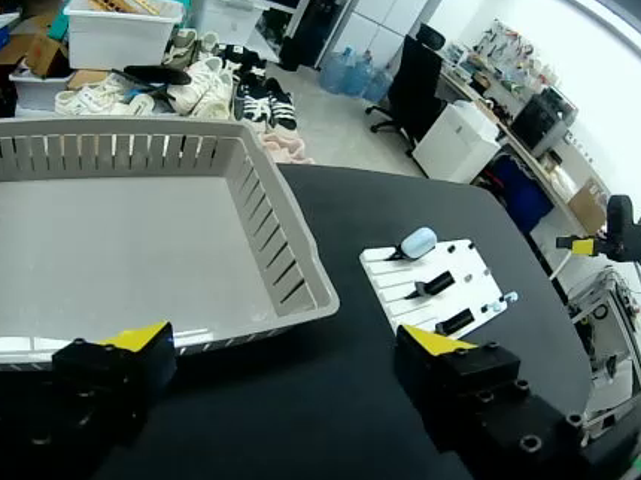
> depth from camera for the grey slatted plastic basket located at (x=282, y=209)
11.8 inches
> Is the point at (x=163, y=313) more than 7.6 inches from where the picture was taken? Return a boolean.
true
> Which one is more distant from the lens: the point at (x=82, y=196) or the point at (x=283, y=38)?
the point at (x=283, y=38)
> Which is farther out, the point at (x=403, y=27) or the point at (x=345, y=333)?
the point at (x=403, y=27)
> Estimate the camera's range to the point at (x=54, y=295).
7.9 inches
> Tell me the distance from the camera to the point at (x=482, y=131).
83.0 inches
